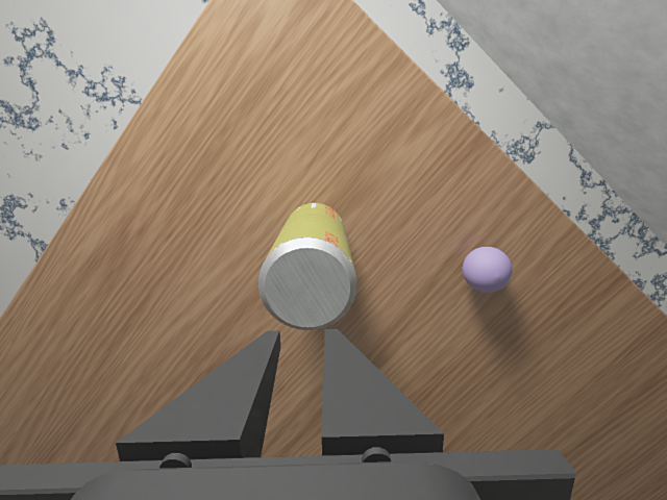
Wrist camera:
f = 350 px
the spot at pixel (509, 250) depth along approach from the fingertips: 8 inches
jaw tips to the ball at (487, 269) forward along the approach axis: 6 inches
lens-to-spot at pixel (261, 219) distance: 12 inches
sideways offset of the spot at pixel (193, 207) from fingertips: left: 4 inches
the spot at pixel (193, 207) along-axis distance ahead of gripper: 8 inches
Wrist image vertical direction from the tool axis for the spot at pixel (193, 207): up
